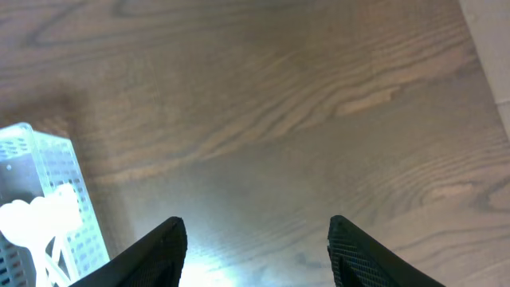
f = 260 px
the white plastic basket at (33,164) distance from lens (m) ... 0.37
